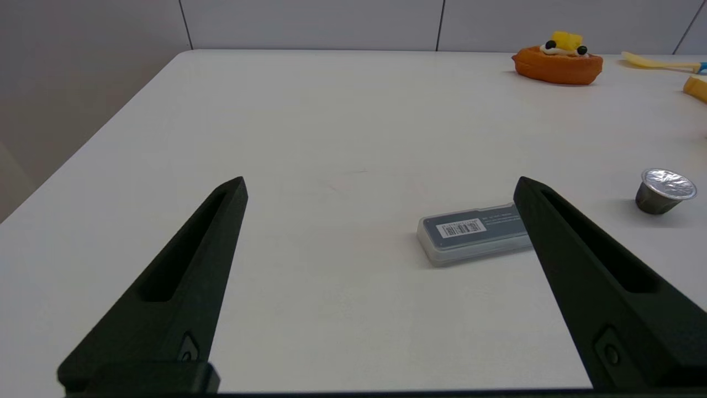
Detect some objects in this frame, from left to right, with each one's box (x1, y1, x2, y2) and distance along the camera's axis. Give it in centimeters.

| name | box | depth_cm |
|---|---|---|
| gray plastic box | [417, 203, 532, 265] | 24.5 |
| yellow spatula | [621, 51, 707, 74] | 56.0 |
| silver coffee capsule | [635, 169, 697, 214] | 27.3 |

